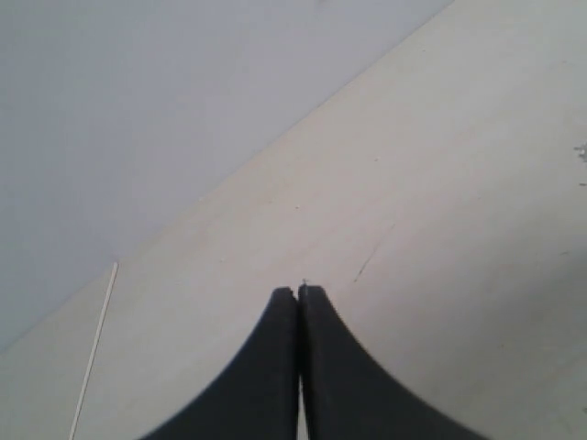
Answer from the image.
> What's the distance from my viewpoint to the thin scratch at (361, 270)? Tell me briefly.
Measured from the camera, the thin scratch at (361, 270) is 38.0 centimetres away.
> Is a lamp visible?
No.
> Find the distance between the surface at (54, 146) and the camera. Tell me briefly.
Along the camera's viewing axis, the surface at (54, 146) is 61.7 centimetres out.
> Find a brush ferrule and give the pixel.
I don't see the brush ferrule anywhere in the frame.
